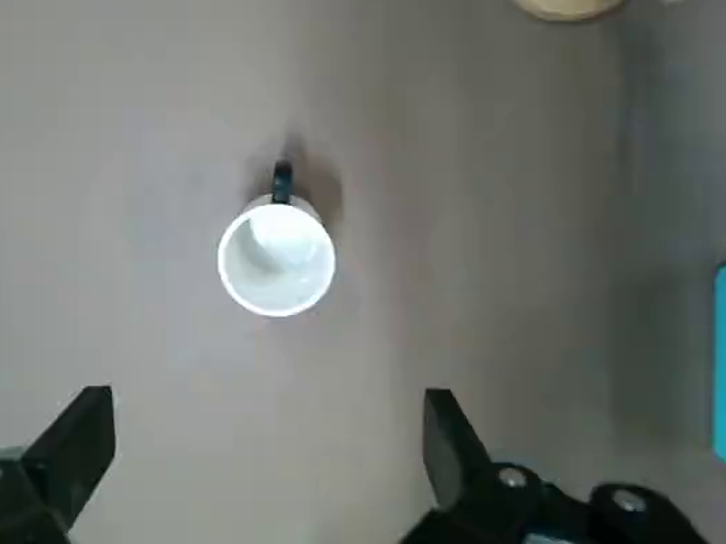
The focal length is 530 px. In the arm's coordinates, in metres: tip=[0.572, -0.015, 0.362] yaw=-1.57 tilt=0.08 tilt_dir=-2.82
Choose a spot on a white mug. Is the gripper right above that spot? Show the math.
White mug: pixel (277, 261)
Going straight down, the gripper lands at: (288, 202)
Gap right in the image: about -0.011 m
Gap up in the image: about -0.059 m
Image right, in the arm's axes = (cos(yaw), sin(yaw)) = (cos(-1.57), sin(-1.57)) = (0.001, -1.000)
Image up, in the arm's axes = (-sin(yaw), cos(yaw)) = (1.000, 0.001)
Move = gap right * image right + gap up * image up = -0.011 * (0.001, -1.000) + (-0.059) * (1.000, 0.001) = (-0.059, 0.011) m
New position = tip + move = (0.572, -0.015) + (-0.059, 0.011) = (0.513, -0.004) m
Length of the move = sqrt((-0.059)^2 + 0.011^2) = 0.060 m
Lined up (within 0.02 m)? 0.060 >= 0.02, so no
